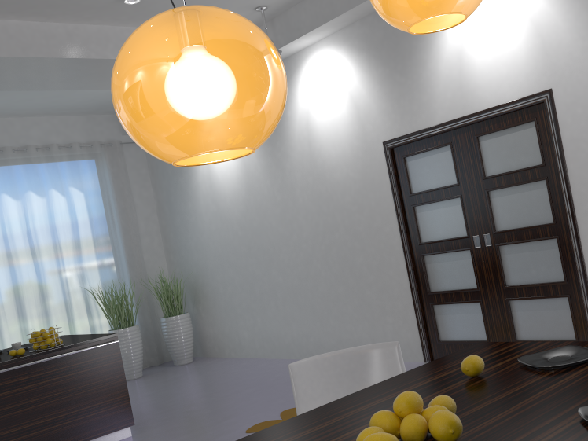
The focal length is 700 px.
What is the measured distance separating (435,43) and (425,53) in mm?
126

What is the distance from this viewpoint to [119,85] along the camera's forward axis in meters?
1.36

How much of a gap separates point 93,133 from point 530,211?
6331mm

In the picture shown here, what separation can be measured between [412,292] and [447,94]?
180cm

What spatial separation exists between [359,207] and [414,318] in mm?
1194

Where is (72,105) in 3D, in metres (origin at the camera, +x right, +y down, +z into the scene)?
(-2.76, -1.43, 8.92)

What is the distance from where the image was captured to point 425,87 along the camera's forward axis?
591 cm

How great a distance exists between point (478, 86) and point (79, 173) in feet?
18.8

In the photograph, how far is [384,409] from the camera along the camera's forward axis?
2.05 meters

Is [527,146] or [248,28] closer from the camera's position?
[248,28]

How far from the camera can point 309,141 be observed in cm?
719

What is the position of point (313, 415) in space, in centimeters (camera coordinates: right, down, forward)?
(6, 60, 215)

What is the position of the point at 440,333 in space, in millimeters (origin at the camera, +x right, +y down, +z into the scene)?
(1317, 1017, 6178)

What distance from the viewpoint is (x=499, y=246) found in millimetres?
5564

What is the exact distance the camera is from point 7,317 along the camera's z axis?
8.55 m

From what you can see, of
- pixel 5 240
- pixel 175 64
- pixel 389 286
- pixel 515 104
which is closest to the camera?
pixel 175 64

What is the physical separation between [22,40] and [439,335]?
4.32 m

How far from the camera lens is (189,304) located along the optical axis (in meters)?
9.62

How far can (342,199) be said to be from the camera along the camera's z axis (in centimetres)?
691

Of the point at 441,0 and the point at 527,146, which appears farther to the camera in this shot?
the point at 527,146

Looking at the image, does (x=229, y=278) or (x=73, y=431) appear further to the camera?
(x=229, y=278)

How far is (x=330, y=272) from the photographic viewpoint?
23.6 ft

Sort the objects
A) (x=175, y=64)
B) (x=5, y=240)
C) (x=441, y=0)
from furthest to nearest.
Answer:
1. (x=5, y=240)
2. (x=441, y=0)
3. (x=175, y=64)
